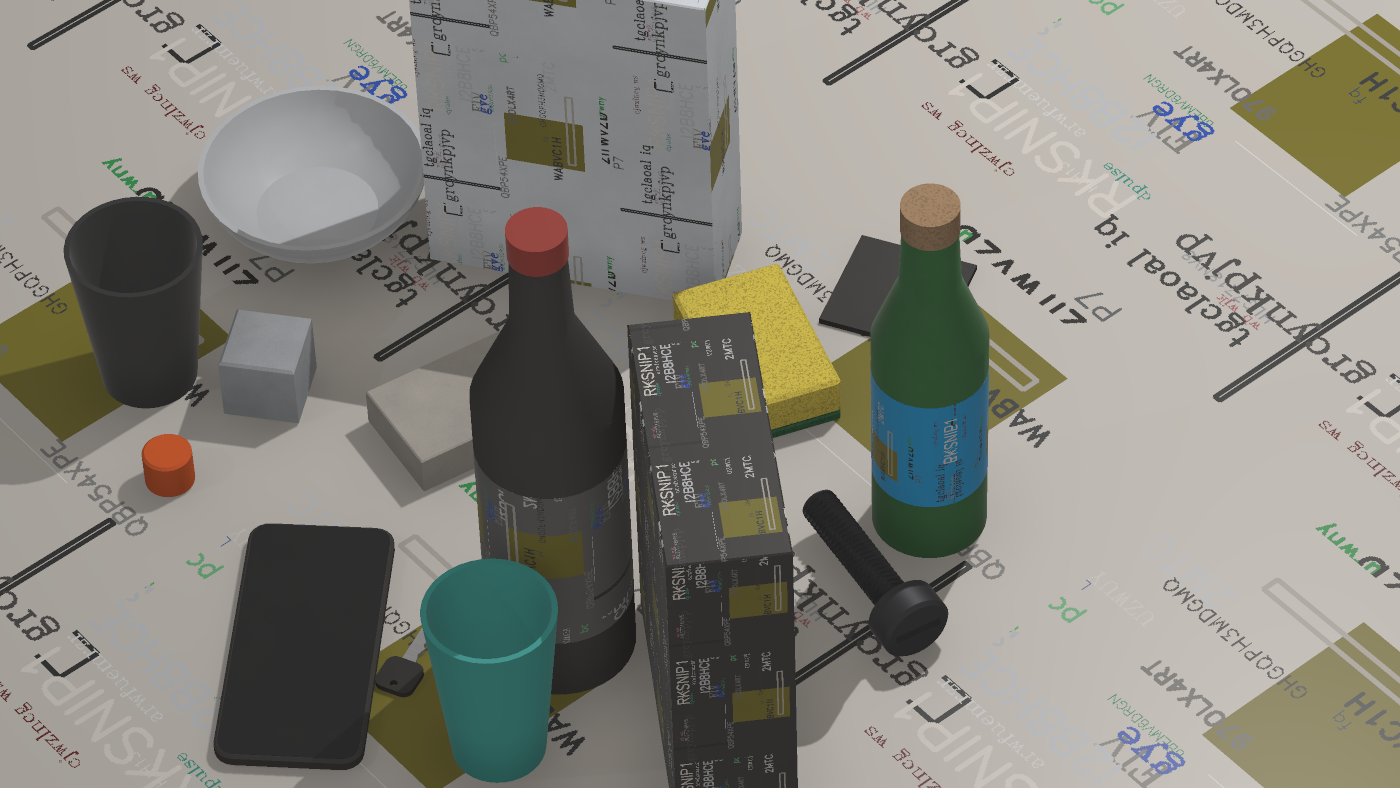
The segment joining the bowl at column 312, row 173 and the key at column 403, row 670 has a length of 0.36 m.
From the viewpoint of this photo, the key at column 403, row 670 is 3.19 m away.
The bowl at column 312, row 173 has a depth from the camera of 3.43 m.
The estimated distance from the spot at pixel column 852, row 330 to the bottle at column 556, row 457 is 0.34 m.
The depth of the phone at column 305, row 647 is 3.19 m.
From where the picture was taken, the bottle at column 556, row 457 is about 3.05 m away.
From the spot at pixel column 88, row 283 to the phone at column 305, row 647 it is 0.23 m.
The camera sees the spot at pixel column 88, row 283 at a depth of 3.25 m.
